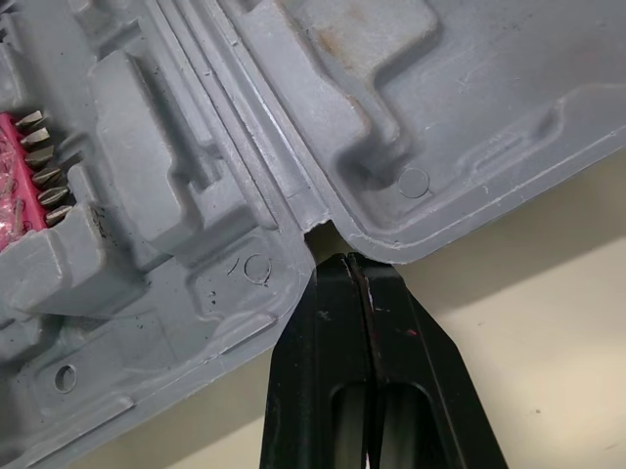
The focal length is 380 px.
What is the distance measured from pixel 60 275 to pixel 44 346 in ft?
0.106

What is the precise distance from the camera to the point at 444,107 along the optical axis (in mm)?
98

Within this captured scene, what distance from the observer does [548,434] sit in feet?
0.291

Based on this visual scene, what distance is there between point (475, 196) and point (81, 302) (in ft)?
0.363

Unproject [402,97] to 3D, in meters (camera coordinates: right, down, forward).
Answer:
(0.023, -0.036, 0.101)

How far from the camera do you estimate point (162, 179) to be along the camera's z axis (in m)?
0.103

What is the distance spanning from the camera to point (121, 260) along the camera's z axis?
11.1 centimetres

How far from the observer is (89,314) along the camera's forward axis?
0.115 meters

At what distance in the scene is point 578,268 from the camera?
91 mm

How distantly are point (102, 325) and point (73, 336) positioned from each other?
0.012m

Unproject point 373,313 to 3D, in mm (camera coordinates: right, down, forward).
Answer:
(11, 14, 69)

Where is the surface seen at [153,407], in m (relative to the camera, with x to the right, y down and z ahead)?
(-0.042, 0.046, 0.100)

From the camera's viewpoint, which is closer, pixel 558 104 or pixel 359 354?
pixel 359 354

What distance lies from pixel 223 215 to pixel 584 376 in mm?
97

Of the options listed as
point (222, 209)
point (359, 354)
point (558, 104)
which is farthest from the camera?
point (222, 209)

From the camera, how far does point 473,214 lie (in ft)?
0.275

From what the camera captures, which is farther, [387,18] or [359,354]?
[387,18]

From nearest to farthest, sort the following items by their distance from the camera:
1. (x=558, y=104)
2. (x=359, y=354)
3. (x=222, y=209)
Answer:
1. (x=359, y=354)
2. (x=558, y=104)
3. (x=222, y=209)

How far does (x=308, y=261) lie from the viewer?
0.294 feet

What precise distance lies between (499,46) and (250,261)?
0.085 metres

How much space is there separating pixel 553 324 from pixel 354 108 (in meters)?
0.072

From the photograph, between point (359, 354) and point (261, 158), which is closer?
point (359, 354)

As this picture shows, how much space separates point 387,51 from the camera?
10.0 centimetres
